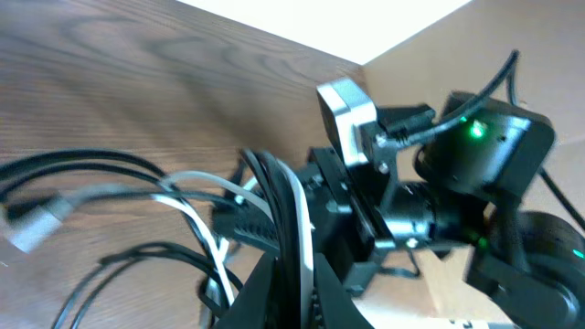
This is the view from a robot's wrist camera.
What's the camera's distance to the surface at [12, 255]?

27.8 centimeters

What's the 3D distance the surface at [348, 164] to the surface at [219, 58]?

44.2 centimeters

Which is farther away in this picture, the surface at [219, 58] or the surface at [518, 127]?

the surface at [219, 58]

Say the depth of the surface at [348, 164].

17.7 centimeters

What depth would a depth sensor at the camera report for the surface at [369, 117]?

15.8 centimeters

